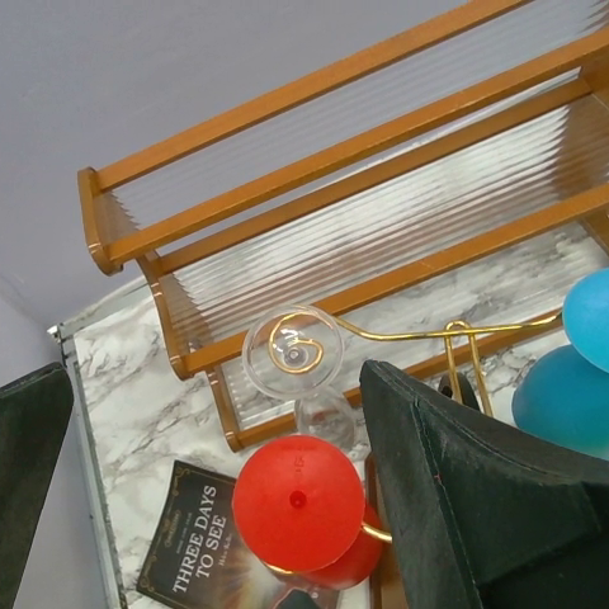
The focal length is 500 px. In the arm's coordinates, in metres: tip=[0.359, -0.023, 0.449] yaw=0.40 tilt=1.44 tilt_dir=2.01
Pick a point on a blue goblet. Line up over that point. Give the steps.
Blue goblet: at (577, 400)
Where the gripper would land: (307, 490)
Error right in the image ~ 0.181 m
Error up in the image ~ 0.063 m
Image right, in the arm's axes = (cos(yaw), sin(yaw)) = (cos(0.40), sin(0.40)) = (0.921, 0.389)
Image up, in the arm's axes = (-sin(yaw), cos(yaw)) = (-0.389, 0.921)
Move = error right * image right + error up * image up = 0.181 * (0.921, 0.389) + 0.063 * (-0.389, 0.921) = (0.142, 0.128) m
New position = tip + move = (0.359, -0.023) + (0.142, 0.128) = (0.501, 0.105) m
Distance to move = sqrt(0.142**2 + 0.128**2) = 0.191 m
Lined up already (within 0.02 m)? 0.191 >= 0.02, so no
